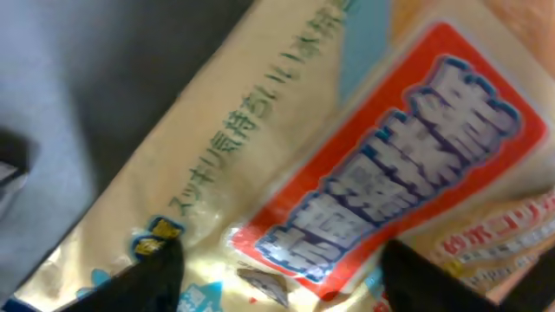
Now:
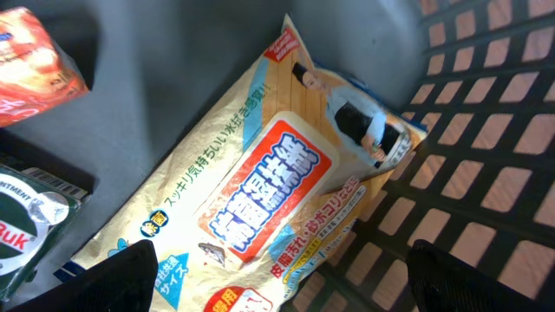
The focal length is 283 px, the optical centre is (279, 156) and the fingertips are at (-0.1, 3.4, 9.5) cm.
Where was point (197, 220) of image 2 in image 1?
[233, 238]
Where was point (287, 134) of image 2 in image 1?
[452, 62]
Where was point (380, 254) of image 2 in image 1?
out of view
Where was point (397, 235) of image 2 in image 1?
out of view
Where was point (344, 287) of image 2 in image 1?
out of view
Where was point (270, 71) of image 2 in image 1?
out of view
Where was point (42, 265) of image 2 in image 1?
out of view
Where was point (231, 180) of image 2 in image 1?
[303, 168]
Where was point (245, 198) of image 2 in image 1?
[333, 205]
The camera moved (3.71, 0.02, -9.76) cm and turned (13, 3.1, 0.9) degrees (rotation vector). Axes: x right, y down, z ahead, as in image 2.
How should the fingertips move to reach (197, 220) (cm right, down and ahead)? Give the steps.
Same point in image 1: (233, 238)
Lens distortion: small
Corrected for the turn = (233, 238) rotated by (-13, -3.1, -0.9) degrees = (214, 316)
Disparity in y = 316 − 220 = 96 px
Pixels from centre = 316 − 156 = 160 px
Depth = (focal length × move down − pixels from centre × move ahead) ÷ disparity = (283 × 0.02 − 160 × (-9.76)) ÷ 96 = (5.66 − (-1561.6)) ÷ 96 = 1567.26 ÷ 96 = 16.3 cm
Right of the camera = (x − centre x) × depth ÷ focal length = (197 − 279) × 16.3 ÷ 283 = -4.7 cm
Down from the camera = (y − centre y) × depth ÷ focal length = (220 − 156) × 16.3 ÷ 283 = 3.7 cm
From the fingertips = (right, down, depth) − fingertips = (-4.7, 3.7, 16.3) − (-0.1, 3.4, 9.5) = (-4.6, 0.3, 6.8) cm
Would closing now pinch that exact spot? no
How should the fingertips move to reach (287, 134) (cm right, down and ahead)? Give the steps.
Same point in image 1: (452, 62)
Lens distortion: small
Corrected for the turn = (452, 62) rotated by (-13, -3.1, -0.9) degrees = (423, 129)
Disparity in x = 423 − 287 = 136 px
Pixels from centre = 423 − 279 = 144 px
Depth = (focal length × move right − pixels from centre × move ahead) ÷ disparity = (283 × 3.71 − 144 × (-9.76)) ÷ 136 = (1049.93 − (-1405.44)) ÷ 136 = 2455.37 ÷ 136 = 18.1 cm
Right of the camera = (x − centre x) × depth ÷ focal length = (287 − 279) × 18.1 ÷ 283 = 0.5 cm
Down from the camera = (y − centre y) × depth ÷ focal length = (134 − 156) × 18.1 ÷ 283 = -1.4 cm
From the fingertips = (right, down, depth) − fingertips = (0.5, -1.4, 18.1) − (-0.1, 3.4, 9.5) = (0.6, -4.8, 8.6) cm
Would closing now pinch that exact spot? no
